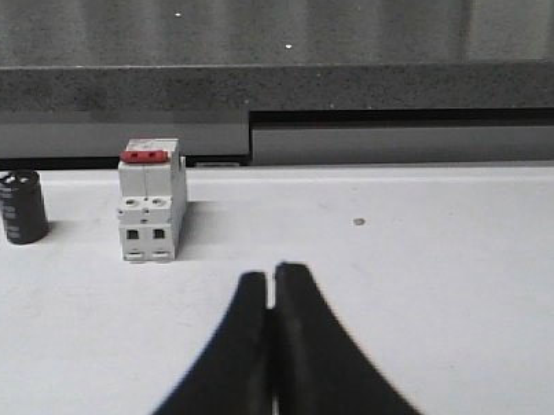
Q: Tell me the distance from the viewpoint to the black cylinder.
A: approximately 18.6 in
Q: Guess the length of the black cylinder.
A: approximately 2.0 in
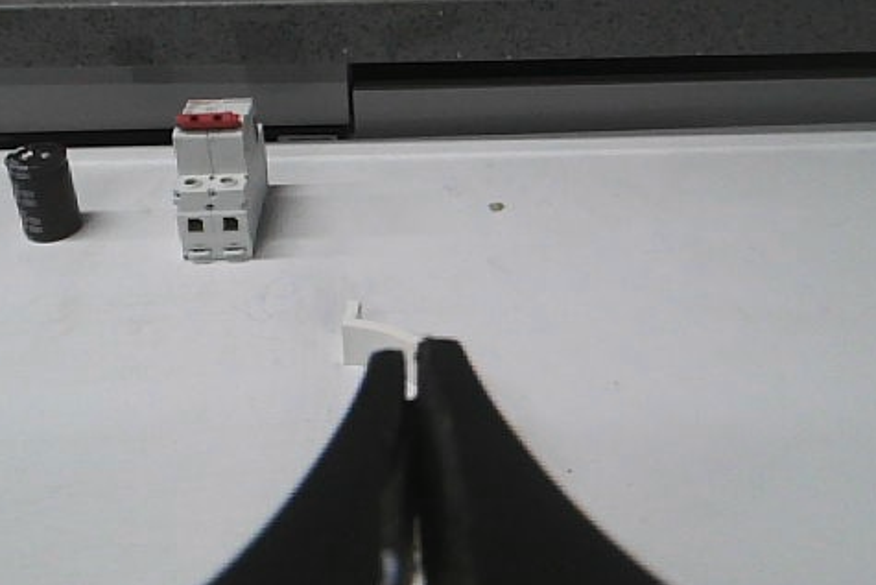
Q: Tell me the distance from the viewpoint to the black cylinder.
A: approximately 18.4 in
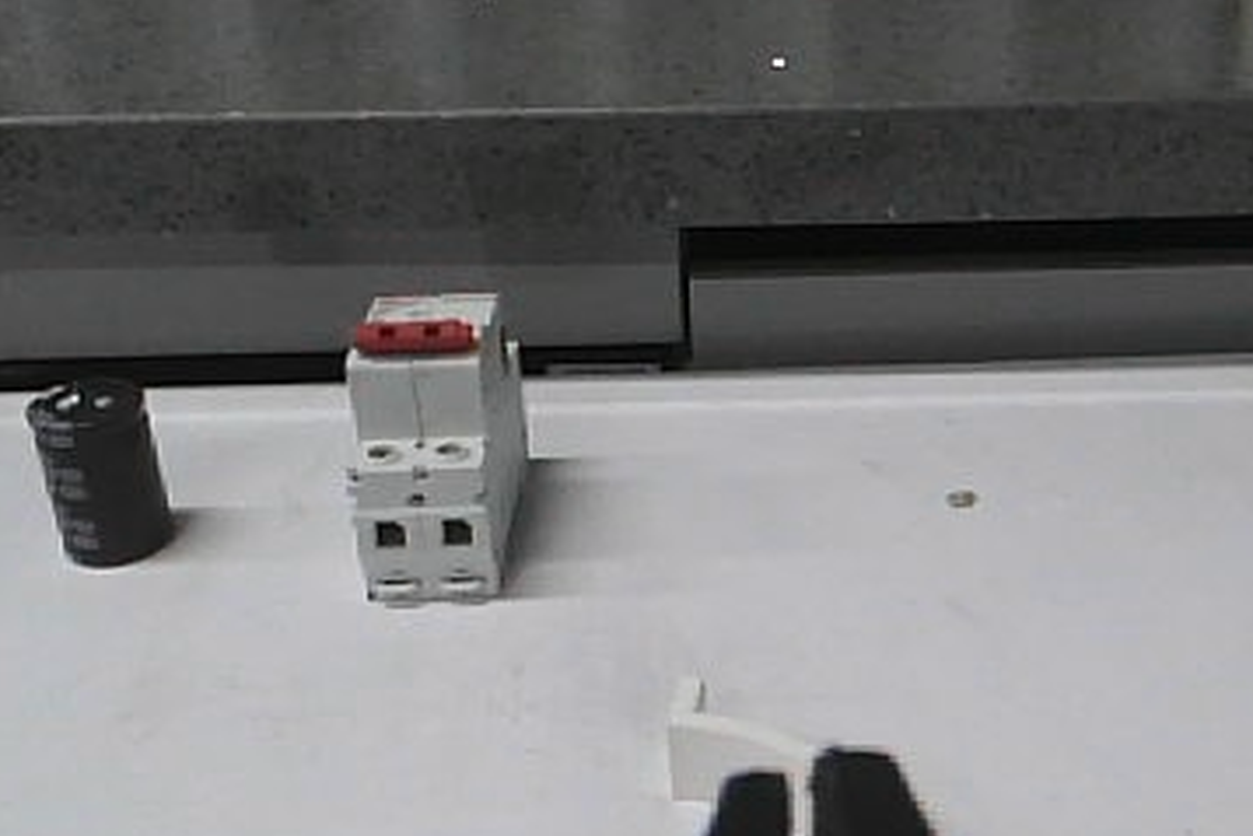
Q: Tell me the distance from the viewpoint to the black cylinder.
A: approximately 18.4 in
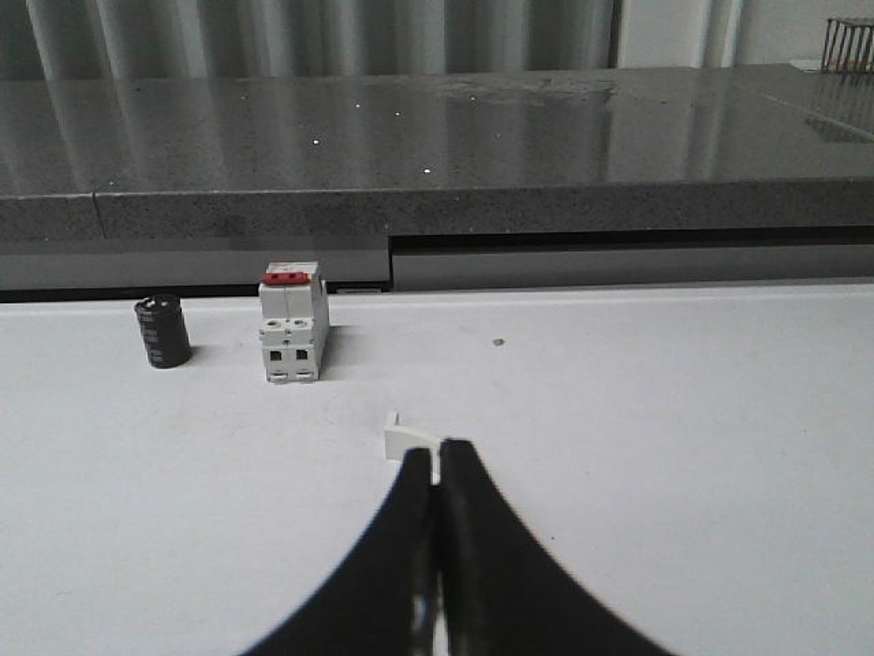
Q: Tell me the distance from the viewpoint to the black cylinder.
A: approximately 18.4 in
